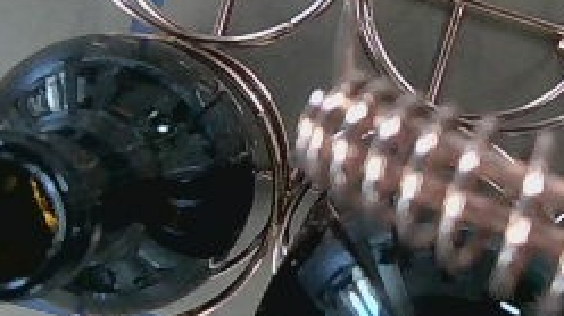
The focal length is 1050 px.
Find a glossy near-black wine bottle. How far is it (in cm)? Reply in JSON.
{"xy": [94, 194], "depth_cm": 17.4}
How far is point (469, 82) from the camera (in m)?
0.415
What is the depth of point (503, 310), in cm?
18.8
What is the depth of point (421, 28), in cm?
41.2
